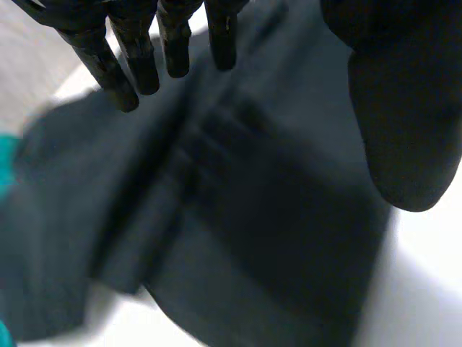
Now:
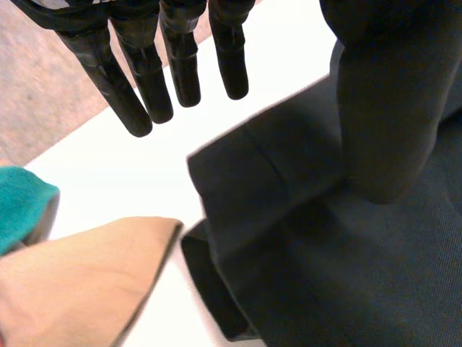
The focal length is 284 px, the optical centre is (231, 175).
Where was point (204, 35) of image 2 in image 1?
out of view
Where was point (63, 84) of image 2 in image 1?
[33, 64]
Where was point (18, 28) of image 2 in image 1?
out of view
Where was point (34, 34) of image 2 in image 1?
out of view
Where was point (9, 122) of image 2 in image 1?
out of view
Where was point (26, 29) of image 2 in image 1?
out of view
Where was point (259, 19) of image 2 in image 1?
out of view
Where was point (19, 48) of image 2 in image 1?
out of view
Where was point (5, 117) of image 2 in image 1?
out of view
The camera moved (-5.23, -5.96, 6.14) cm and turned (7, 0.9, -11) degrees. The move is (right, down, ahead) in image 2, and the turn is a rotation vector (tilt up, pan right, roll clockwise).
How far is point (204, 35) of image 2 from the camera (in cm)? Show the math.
Match in image 1: out of view, so can't triangulate
Depth by eye ≈ 70.8 cm
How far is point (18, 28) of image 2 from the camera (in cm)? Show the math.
Match in image 1: out of view, so can't triangulate
Depth by eye ≈ 50.6 cm
